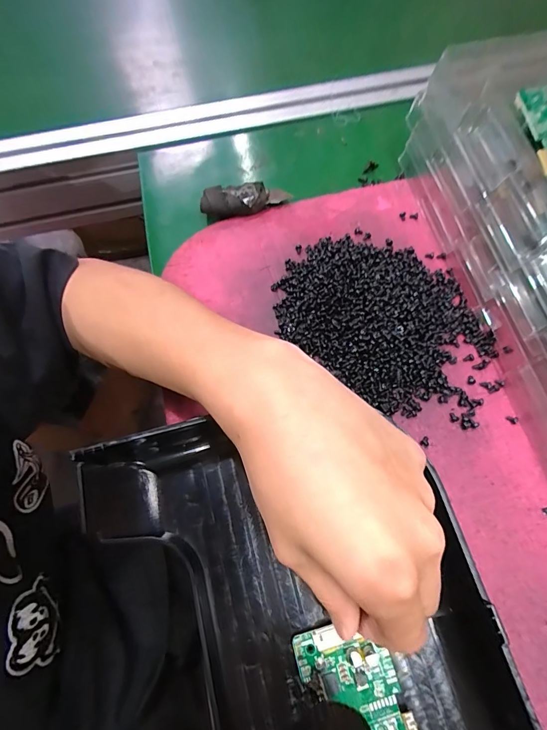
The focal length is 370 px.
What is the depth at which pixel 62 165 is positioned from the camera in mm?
346

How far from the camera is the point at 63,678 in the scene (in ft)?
1.040

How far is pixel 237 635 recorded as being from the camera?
0.203m

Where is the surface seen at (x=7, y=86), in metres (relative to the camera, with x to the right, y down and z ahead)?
(-0.374, -0.391, 0.518)

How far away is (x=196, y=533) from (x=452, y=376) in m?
0.194

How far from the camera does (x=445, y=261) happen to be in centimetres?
28.1

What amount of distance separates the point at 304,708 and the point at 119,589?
0.791ft

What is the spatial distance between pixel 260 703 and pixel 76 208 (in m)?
0.447

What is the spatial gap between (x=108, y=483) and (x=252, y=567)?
9.6 centimetres

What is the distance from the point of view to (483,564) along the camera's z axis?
214mm

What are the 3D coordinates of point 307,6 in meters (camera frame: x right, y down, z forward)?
(0.078, -0.819, 0.842)

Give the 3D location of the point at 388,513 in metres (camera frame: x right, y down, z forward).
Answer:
(0.043, 0.055, 0.137)

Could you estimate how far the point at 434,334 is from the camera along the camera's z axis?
0.255 meters

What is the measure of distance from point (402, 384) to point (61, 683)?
379 millimetres

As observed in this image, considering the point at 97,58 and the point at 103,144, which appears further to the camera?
the point at 97,58

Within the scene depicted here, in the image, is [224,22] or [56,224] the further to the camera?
[224,22]

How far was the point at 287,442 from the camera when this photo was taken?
0.479 ft

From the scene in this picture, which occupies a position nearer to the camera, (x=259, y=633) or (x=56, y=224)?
(x=259, y=633)

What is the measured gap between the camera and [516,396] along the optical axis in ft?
0.807

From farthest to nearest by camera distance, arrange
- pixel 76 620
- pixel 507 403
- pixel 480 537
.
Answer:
pixel 76 620 → pixel 507 403 → pixel 480 537

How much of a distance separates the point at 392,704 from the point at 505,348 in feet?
0.723

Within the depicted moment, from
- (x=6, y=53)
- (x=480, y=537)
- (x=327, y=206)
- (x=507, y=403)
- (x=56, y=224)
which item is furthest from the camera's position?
(x=6, y=53)

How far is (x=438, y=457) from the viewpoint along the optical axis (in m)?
0.234
